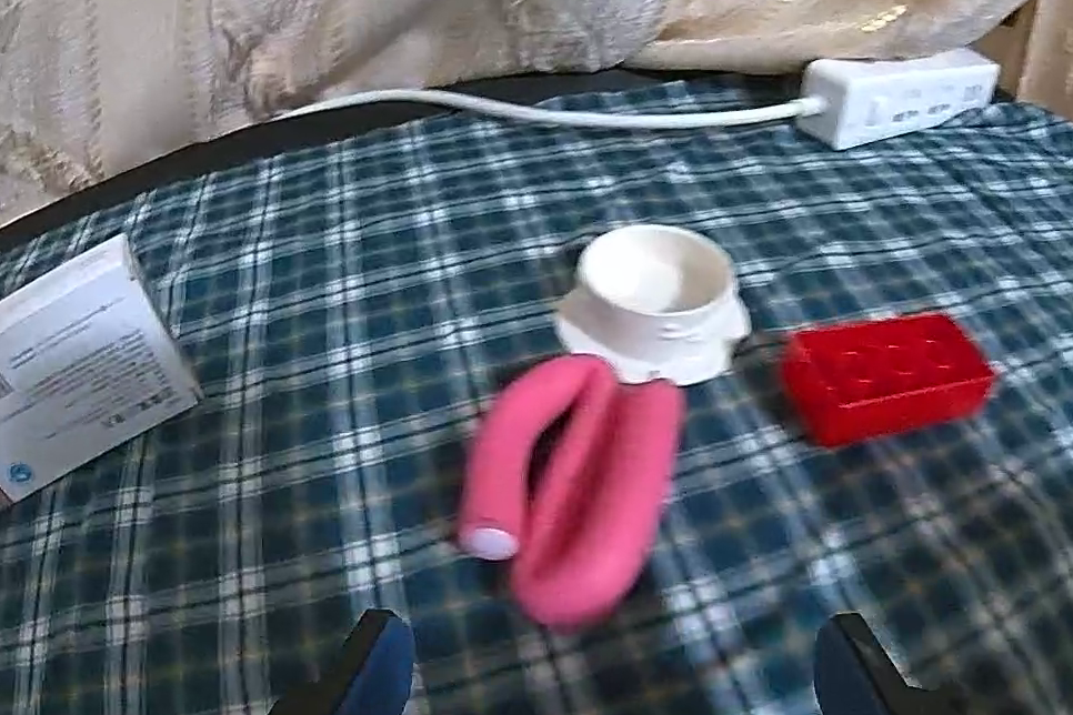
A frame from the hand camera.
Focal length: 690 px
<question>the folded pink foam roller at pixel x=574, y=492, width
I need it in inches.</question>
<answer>About 1.9 inches.</answer>
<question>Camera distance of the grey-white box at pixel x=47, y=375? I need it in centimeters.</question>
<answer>About 14.9 centimeters.</answer>
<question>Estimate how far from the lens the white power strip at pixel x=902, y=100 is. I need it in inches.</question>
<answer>About 13.0 inches.</answer>
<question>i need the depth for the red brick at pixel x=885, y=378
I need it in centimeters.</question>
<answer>About 19.1 centimeters.</answer>
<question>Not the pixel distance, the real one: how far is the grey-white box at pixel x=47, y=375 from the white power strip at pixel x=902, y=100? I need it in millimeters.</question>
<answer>About 414 millimeters.</answer>
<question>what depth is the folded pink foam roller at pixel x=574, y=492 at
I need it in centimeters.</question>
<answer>About 16.3 centimeters.</answer>
